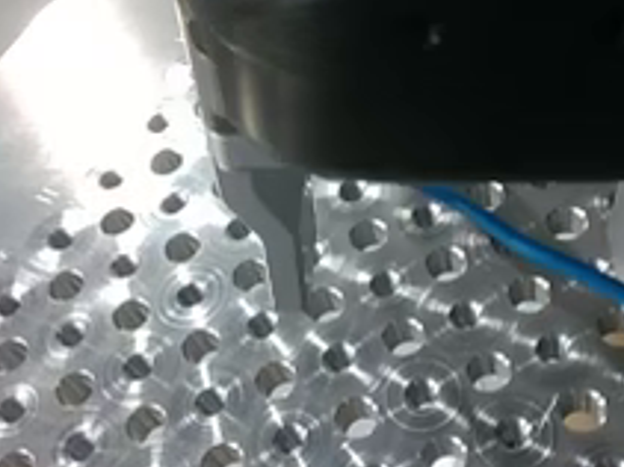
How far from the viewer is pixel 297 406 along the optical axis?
0.187 metres

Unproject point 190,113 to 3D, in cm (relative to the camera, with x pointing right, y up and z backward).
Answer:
(-3.2, 3.2, -24.4)

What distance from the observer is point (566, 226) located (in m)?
0.195

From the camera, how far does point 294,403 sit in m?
0.187

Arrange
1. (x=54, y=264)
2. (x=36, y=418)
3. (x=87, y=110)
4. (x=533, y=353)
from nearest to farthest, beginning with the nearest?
(x=533, y=353)
(x=36, y=418)
(x=54, y=264)
(x=87, y=110)

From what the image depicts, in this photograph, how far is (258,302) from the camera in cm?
20.4

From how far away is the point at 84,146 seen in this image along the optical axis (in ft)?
0.806

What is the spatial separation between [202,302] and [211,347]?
1.2 centimetres

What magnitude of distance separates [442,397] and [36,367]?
9.2cm

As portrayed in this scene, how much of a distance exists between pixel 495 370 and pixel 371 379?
0.026 m

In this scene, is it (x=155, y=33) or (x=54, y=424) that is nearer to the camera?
(x=54, y=424)

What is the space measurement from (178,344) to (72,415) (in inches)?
1.05

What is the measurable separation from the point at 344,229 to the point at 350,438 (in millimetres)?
52

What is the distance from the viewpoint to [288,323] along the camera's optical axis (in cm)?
19.9

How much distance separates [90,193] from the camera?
0.235m

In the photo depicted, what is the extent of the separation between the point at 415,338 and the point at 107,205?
8.9 centimetres

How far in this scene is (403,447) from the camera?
0.576 ft

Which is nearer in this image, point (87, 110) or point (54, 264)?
point (54, 264)

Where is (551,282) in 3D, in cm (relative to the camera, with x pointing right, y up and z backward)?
(5.1, -1.0, -18.8)

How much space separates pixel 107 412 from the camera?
0.646 feet

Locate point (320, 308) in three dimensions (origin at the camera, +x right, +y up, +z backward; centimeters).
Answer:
(0.2, -1.7, -19.9)

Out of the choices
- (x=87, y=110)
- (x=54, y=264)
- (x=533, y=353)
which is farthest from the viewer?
(x=87, y=110)
